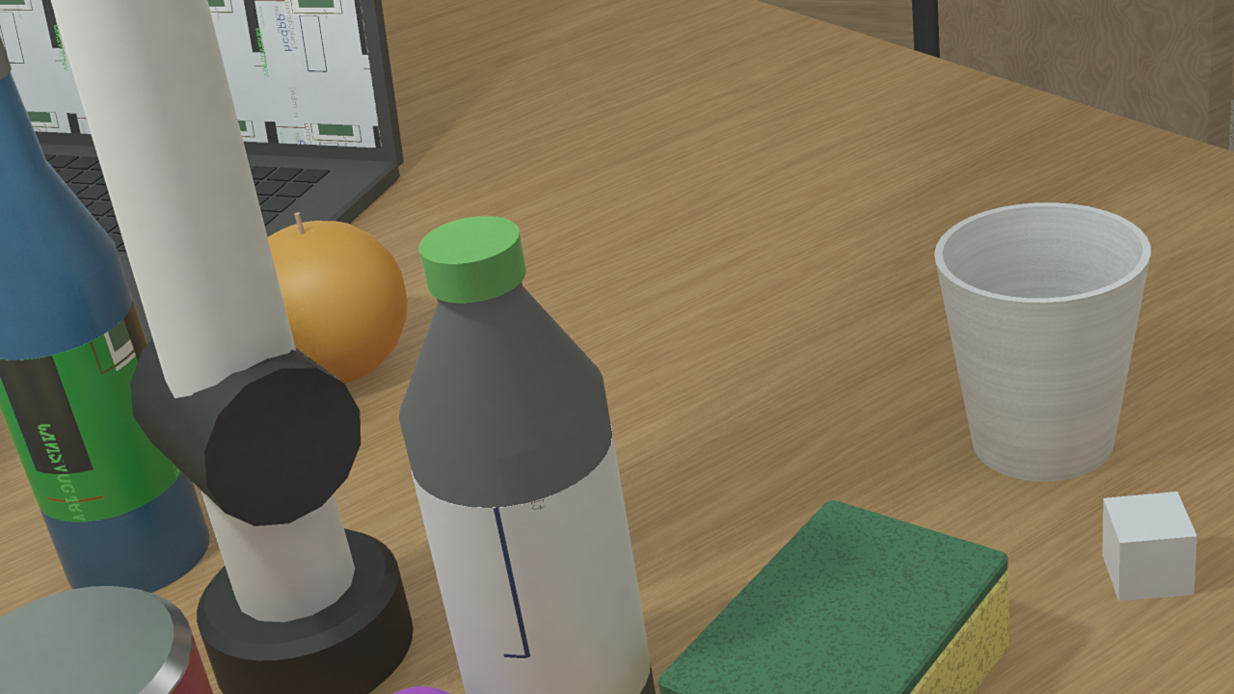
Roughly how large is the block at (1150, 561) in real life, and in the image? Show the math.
Actual size ≈ 3.6 cm
Opposite edges: (1145, 495), (1154, 598)
Size in the image = √((1154 - 1145)² + (598 - 495)²) = 103 px
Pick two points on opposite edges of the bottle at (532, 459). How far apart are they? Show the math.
Actual size ≈ 6.3 cm
Opposite edges: (414, 480), (614, 446)
Size in the image = √((614 - 414)² + (480 - 446)²) = 203 px
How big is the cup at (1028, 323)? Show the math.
Actual size ≈ 11.0 cm
Opposite edges: (1000, 473), (1052, 202)
Size in the image = √((1052 - 1000)² + (473 - 202)²) = 276 px
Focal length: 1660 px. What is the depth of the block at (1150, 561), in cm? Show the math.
Distance from the camera = focal length · actual size / size in the image = 1660 · 3.6 / 103 = 58.0 cm
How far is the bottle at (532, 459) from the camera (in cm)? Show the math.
Distance from the camera = focal length · actual size / size in the image = 1660 · 6.3 / 203 = 51.5 cm
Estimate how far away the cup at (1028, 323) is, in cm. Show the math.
Distance from the camera = focal length · actual size / size in the image = 1660 · 11.0 / 276 = 66.2 cm
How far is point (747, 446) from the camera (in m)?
0.70
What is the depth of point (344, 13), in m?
0.96
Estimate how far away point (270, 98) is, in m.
1.00
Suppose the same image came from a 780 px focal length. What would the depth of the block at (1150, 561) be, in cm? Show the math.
Distance from the camera = focal length · actual size / size in the image = 780 · 3.6 / 103 = 27.3 cm
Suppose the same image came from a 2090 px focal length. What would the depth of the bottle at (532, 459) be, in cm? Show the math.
Distance from the camera = focal length · actual size / size in the image = 2090 · 6.3 / 203 = 64.9 cm
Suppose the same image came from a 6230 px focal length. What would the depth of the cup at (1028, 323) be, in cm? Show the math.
Distance from the camera = focal length · actual size / size in the image = 6230 · 11.0 / 276 = 248.3 cm
